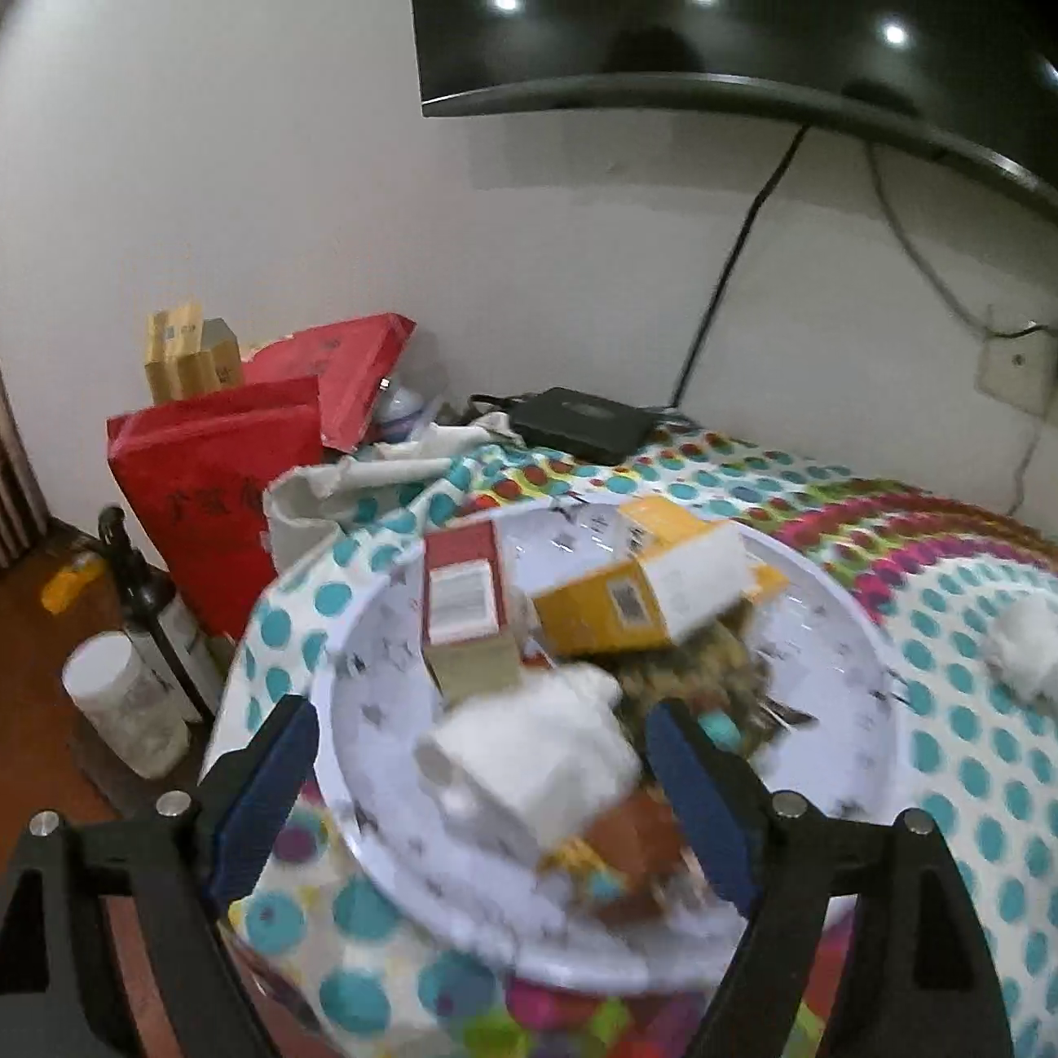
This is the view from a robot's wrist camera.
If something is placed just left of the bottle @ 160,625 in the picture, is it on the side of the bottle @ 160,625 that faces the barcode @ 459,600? no
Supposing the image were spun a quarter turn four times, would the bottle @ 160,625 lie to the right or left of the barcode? left
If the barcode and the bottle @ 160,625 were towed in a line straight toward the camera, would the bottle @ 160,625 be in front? no
